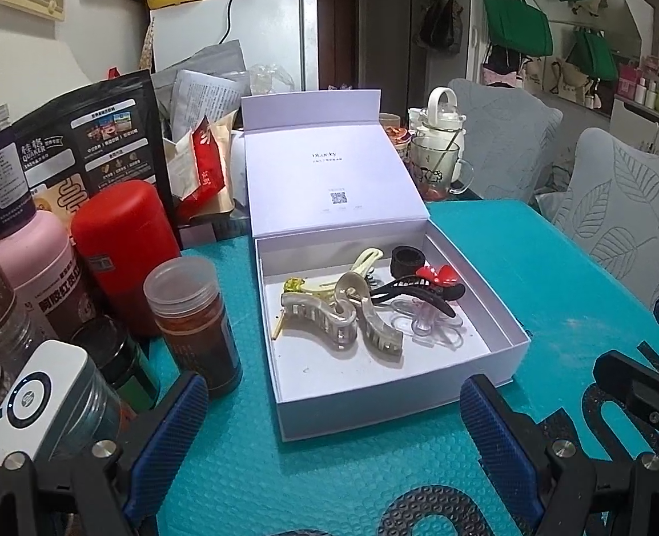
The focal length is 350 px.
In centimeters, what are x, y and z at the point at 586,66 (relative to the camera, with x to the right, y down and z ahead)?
(169.4, -134.7, 155.6)

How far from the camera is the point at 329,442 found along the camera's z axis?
25.6 cm

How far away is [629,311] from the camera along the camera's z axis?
35.4cm

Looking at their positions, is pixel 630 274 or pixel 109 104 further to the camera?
pixel 630 274

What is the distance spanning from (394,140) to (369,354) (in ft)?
1.33

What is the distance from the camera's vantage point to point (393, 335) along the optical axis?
1.025 ft

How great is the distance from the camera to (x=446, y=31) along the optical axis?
1774mm

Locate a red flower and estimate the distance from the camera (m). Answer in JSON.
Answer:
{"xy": [445, 274], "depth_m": 0.373}

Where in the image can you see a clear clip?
[424,326]

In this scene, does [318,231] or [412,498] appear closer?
[412,498]

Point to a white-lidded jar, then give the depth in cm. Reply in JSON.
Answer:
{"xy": [41, 406], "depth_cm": 13.5}

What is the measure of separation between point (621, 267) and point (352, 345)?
0.53 m

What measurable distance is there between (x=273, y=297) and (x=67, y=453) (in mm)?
280

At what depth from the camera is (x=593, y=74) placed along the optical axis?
156.8cm

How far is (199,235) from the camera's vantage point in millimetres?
461

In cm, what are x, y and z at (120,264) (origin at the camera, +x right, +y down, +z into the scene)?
(-19.5, -0.4, 28.6)

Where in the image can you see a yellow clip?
[361, 263]

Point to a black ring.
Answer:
[408, 260]

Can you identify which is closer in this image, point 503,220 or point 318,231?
point 318,231

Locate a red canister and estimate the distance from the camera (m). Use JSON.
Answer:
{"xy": [127, 246], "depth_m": 0.282}

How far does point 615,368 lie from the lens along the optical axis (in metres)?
0.10

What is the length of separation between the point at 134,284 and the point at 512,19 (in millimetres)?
2078

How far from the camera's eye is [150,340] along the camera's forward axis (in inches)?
13.37
